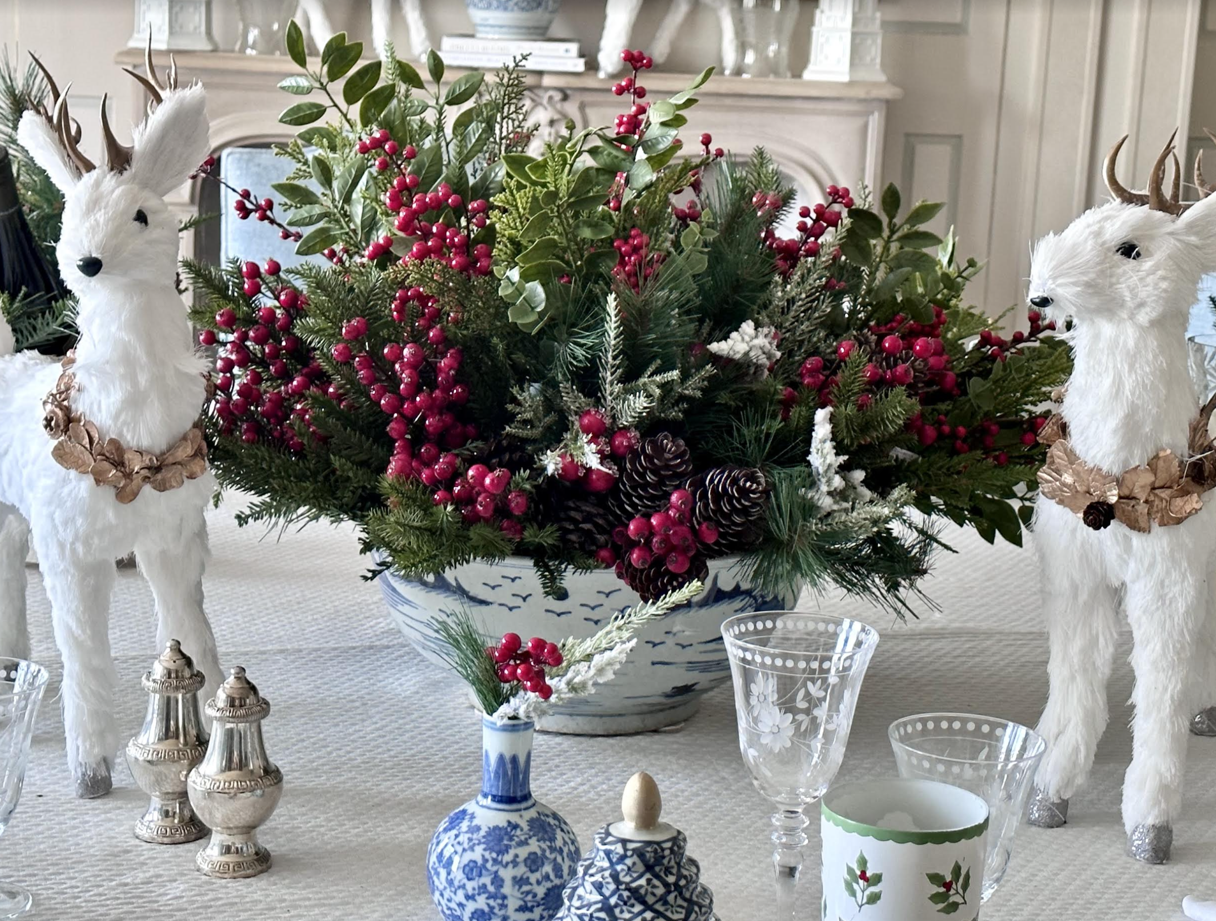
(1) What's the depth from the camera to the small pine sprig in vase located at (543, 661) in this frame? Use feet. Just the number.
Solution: 4.3
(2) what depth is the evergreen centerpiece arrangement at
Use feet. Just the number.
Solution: 5.0
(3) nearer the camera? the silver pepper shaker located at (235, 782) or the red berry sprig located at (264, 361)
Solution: silver pepper shaker
